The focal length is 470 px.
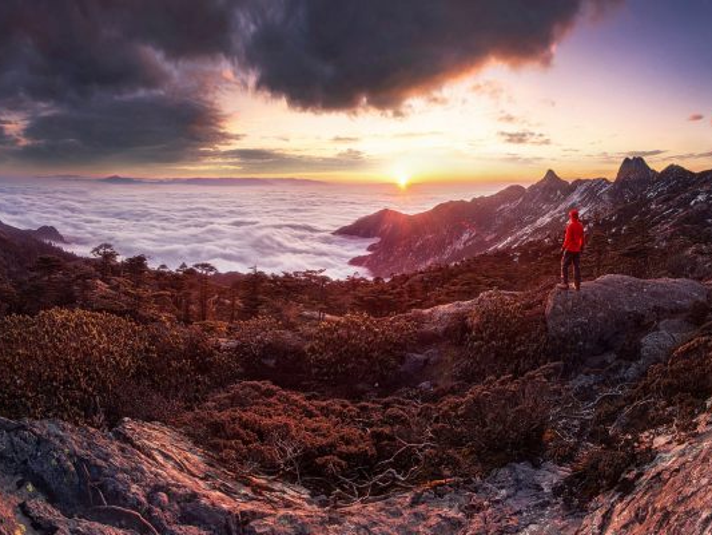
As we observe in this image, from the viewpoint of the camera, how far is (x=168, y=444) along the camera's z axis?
25.0 ft

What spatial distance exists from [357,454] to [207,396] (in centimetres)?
440

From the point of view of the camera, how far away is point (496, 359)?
13628mm

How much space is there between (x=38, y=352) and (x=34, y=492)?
431 centimetres

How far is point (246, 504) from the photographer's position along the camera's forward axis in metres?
6.63

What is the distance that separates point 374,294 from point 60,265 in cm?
2345

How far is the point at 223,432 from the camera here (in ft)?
29.3

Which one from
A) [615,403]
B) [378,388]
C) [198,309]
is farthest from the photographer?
[198,309]

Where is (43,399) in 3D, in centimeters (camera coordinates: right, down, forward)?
(-502, 212, 728)

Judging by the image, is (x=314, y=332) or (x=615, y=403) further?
(x=314, y=332)

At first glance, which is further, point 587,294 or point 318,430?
point 587,294

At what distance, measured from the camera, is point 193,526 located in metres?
5.78

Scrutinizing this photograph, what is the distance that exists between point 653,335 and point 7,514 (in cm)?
1397

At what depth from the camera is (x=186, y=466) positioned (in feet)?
23.6

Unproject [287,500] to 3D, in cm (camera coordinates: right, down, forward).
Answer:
(-105, 357, 720)

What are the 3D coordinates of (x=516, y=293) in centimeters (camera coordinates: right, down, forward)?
(585, 97, 1789)

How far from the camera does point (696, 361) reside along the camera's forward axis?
8.89m

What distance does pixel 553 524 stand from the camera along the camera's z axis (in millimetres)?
6495

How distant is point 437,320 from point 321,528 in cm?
1065

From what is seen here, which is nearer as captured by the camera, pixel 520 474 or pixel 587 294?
pixel 520 474

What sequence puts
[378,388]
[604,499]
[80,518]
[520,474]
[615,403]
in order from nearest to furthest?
[80,518] < [604,499] < [520,474] < [615,403] < [378,388]

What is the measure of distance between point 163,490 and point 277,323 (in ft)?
40.1

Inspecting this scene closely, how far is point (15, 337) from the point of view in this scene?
9672 mm
